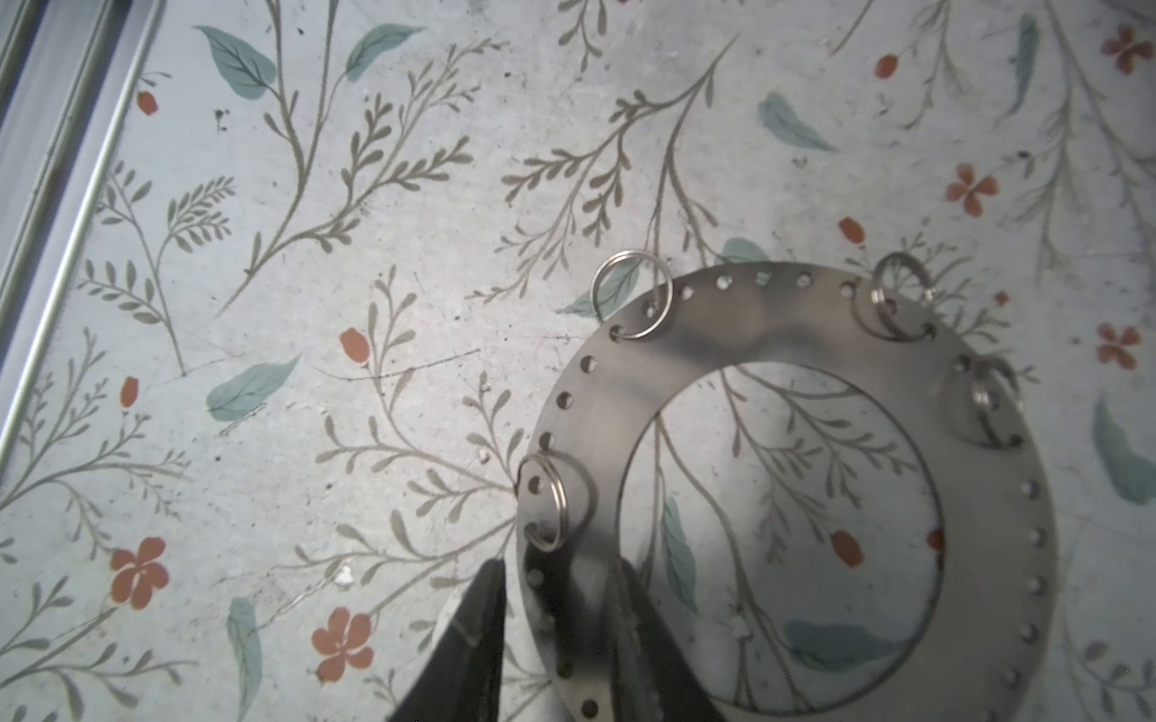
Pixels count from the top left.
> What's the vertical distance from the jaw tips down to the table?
0.7 in
